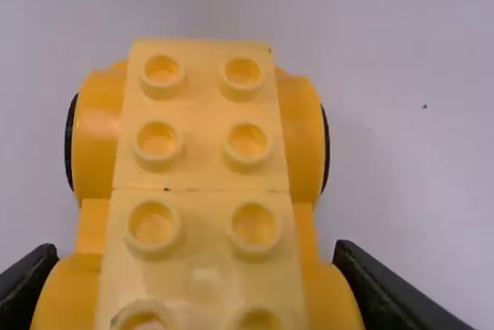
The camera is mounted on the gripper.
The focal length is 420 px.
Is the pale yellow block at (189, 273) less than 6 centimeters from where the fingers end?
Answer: yes
